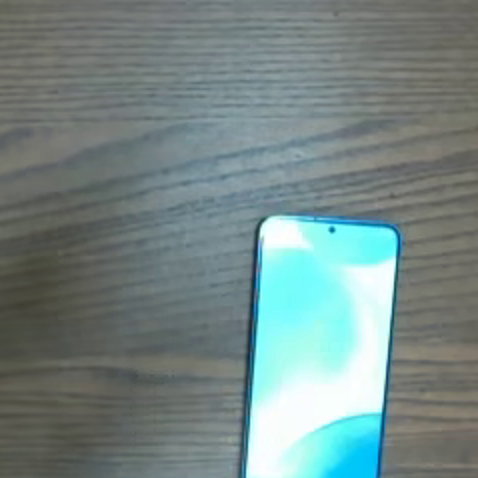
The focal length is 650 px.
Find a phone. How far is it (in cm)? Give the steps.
Pixel: (327, 257)
Endpoints: (250, 361), (388, 371)
Apparent size = √((388 − 250)² + (371 − 361)²) = 138 px
Actual size ≈ 7.4 cm
Depth = focal length × actual size ÷ apparent size = 650 × 7.4 ÷ 138 = 34.9 cm
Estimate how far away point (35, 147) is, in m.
0.331
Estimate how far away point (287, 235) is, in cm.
33.7
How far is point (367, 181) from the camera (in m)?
0.346
